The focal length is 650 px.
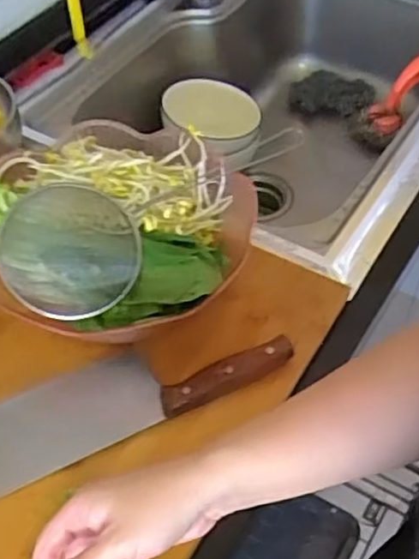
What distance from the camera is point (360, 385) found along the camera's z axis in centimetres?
38.1

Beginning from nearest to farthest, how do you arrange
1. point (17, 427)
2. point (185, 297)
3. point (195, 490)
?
point (195, 490)
point (185, 297)
point (17, 427)

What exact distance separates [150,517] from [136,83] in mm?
746

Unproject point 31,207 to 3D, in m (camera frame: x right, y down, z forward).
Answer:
(-0.145, -0.055, 0.574)

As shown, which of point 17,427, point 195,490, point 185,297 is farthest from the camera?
point 17,427

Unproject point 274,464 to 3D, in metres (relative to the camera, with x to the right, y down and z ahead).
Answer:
(0.038, 0.109, 0.369)

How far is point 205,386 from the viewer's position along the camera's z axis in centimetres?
55.4

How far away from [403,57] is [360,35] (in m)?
0.08

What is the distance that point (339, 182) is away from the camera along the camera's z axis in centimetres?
112.5

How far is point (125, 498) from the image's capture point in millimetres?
364

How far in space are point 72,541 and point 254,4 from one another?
2.835ft

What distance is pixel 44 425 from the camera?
0.61 metres

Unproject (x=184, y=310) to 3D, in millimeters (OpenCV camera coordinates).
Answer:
(-19, 28, 532)

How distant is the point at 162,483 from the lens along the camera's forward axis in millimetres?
365

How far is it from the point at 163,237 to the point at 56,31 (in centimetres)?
46.9

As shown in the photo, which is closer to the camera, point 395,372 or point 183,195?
point 395,372

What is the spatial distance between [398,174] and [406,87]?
0.34 meters

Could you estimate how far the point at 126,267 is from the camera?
57.4cm

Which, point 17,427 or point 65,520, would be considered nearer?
point 65,520

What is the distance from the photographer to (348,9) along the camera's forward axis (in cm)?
107.0

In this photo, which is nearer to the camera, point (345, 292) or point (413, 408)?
point (413, 408)

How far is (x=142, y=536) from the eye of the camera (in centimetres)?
35.4

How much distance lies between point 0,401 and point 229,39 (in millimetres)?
675
